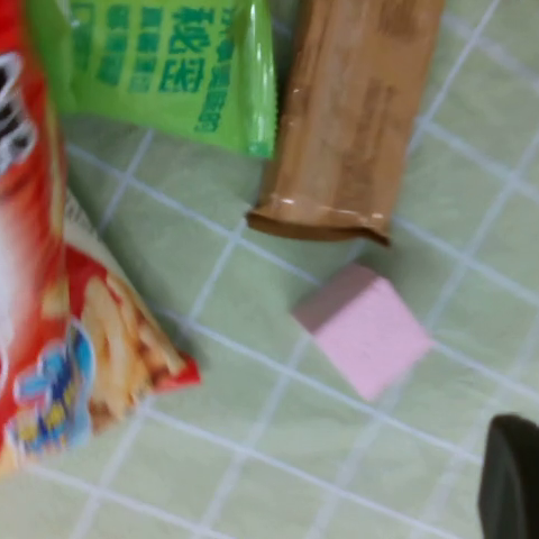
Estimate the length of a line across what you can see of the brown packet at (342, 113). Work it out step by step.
Real size ≈ 5.3 cm
Edge pixels: (285, 100), (411, 130)
Size in the image = √((411 − 285)² + (130 − 100)²) = 130 px
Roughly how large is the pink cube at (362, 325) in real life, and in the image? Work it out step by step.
Real size ≈ 4.9 cm
Edge pixels: (329, 283), (401, 374)
Size in the image = √((401 − 329)² + (374 − 283)²) = 116 px
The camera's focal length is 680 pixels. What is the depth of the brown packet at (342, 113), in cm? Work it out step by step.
Distance = focal length × real size ÷ size in the image = 680 × 5.3 ÷ 130 = 27.7 cm
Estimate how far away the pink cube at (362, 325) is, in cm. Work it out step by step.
Distance = focal length × real size ÷ size in the image = 680 × 4.9 ÷ 116 = 28.7 cm
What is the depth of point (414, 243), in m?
0.304
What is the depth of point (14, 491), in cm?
28.3
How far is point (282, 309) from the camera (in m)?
0.295
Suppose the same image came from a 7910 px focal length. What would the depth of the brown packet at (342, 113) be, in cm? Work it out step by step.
Distance = focal length × real size ÷ size in the image = 7910 × 5.3 ÷ 130 = 322.5 cm
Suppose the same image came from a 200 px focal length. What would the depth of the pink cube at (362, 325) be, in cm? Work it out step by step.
Distance = focal length × real size ÷ size in the image = 200 × 4.9 ÷ 116 = 8.4 cm
